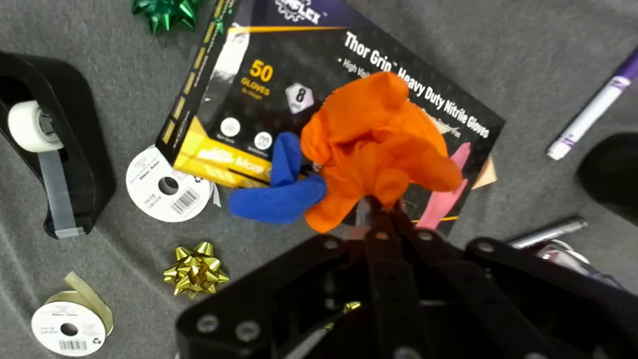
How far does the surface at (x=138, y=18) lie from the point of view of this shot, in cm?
32.7 cm

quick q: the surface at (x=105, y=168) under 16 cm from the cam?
no

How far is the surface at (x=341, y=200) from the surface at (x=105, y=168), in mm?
289 mm

